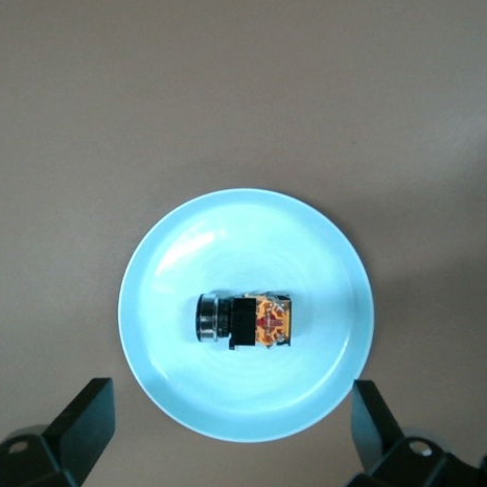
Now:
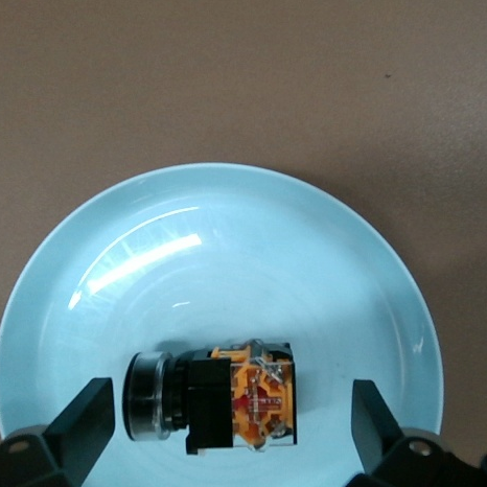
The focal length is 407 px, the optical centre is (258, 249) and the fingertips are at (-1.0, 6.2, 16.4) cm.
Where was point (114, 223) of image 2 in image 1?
[188, 220]
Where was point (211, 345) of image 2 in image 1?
[244, 292]
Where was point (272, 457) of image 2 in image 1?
[276, 351]
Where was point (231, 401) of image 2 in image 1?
[255, 320]
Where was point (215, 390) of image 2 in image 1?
[247, 314]
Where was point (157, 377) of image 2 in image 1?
[214, 307]
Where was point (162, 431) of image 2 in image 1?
[217, 336]
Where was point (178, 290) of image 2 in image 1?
[225, 260]
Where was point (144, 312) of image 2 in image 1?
[204, 272]
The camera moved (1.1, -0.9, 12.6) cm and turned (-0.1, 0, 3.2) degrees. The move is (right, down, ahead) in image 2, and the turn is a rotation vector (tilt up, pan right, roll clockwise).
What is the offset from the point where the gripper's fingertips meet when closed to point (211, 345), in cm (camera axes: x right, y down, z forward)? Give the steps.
Match in image 1: (244, 292)
Lens distortion: small
Corrected for the turn = (244, 292) rotated by (0.1, 0, -3.2) degrees = (246, 292)
Shift in y = 292 - 345 = -53 px
Pixels from centre = 292 - 249 = 43 px
Depth = (focal length * move down - pixels from centre * move ahead) / shift = (407 * (-0.9) - 43 * 12.6) / (-53) = (-366.3 - 541.8) / (-53) = -908.1 / (-53) = 17.1 cm
Right of the camera = (x - centre x) * depth / focal length = (211 - 258) * 17.1 / 407 = -2.0 cm
Down from the camera = (y - centre y) * depth / focal length = (345 - 249) * 17.1 / 407 = 4.0 cm
Offset = (right, down, depth) - fingertips = (-2.0, 4.0, 17.1) - (-1.0, 6.2, 16.4) = (-1.0, -2.2, 0.7) cm
Would the fingertips close on that exact spot? no
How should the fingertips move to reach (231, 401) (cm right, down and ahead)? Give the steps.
Match in image 1: (255, 320)
Lens distortion: small
Corrected for the turn = (255, 320) rotated by (0.1, 0, -3.2) degrees = (259, 319)
Shift in y = 319 - 401 = -82 px
Pixels from centre = 319 - 249 = 70 px
Depth = (focal length * move down - pixels from centre * move ahead) / shift = (407 * (-0.9) - 70 * 12.6) / (-82) = (-366.3 - 882) / (-82) = -1248.3 / (-82) = 15.2 cm
Right of the camera = (x - centre x) * depth / focal length = (231 - 258) * 15.2 / 407 = -1.0 cm
Down from the camera = (y - centre y) * depth / focal length = (401 - 249) * 15.2 / 407 = 5.7 cm
Offset = (right, down, depth) - fingertips = (-1.0, 5.7, 15.2) - (-1.0, 6.2, 16.4) = (0.0, -0.5, -1.2) cm
Would the fingertips close on that exact spot? yes
